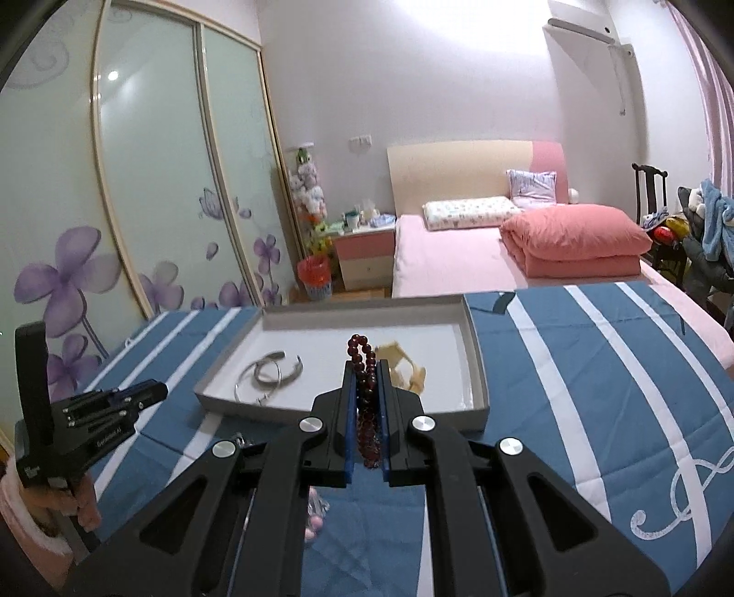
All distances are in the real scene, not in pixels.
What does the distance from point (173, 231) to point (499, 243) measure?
166.6 centimetres

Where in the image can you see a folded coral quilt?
(574, 239)

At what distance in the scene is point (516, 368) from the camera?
0.931 feet

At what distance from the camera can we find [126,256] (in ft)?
2.491

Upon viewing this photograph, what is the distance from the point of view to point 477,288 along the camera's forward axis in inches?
42.10

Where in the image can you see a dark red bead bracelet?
(363,367)

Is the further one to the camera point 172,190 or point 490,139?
point 490,139

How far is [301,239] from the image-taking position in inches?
93.14

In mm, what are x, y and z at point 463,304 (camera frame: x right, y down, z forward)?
(135, 9, 378)

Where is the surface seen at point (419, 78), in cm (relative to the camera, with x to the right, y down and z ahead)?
(40.5, -166.7, 165.4)

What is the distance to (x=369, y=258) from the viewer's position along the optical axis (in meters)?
2.053

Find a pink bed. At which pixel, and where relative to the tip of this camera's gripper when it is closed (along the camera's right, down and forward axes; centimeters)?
[459,261], offset (44.2, -20.8, 117.1)

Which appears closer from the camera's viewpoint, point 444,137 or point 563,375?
point 563,375

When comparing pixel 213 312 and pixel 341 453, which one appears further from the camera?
pixel 213 312

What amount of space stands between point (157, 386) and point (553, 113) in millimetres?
2711

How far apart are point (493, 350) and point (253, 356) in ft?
1.087

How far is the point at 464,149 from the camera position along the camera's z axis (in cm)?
182.7

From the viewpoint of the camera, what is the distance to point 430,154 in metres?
1.893

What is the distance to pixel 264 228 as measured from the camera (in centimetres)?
186.9

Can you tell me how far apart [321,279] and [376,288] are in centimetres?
42.0
